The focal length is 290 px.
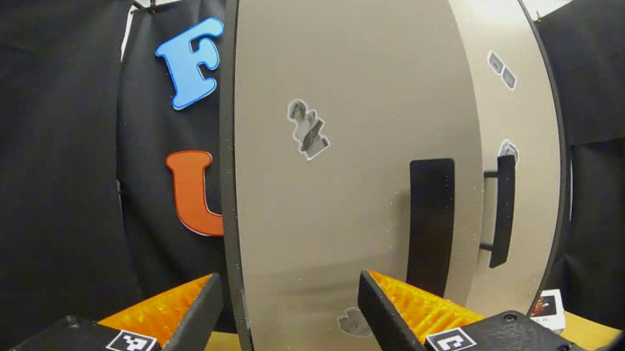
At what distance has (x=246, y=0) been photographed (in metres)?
0.286

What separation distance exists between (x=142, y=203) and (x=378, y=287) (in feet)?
2.928

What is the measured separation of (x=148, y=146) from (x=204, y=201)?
0.282m

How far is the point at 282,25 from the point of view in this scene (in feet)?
0.867

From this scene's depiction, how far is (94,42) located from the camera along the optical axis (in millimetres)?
566

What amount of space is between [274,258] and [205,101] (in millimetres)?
727

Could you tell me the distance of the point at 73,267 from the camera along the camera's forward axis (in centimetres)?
50.1

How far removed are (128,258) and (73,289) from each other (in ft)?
0.879

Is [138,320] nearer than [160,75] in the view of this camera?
Yes

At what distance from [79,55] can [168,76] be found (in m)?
0.343

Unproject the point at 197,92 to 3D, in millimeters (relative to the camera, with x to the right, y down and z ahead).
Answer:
(-374, -304, 823)

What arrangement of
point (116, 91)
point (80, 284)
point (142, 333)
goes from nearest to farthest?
point (142, 333)
point (80, 284)
point (116, 91)

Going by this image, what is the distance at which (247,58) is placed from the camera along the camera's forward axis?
28.6 centimetres

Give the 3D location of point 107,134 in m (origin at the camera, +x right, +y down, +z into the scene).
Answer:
(-0.628, -0.129, 0.681)

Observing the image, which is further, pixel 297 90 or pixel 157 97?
pixel 157 97

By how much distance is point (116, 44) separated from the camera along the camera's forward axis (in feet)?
2.203

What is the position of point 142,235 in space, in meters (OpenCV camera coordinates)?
(-0.567, 0.245, 0.805)

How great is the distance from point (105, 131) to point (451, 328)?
926mm

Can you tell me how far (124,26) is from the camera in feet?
2.258

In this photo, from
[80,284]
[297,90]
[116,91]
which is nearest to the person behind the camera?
[297,90]

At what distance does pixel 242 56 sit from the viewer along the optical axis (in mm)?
289

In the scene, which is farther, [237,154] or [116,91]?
[116,91]

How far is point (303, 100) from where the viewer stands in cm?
25.9
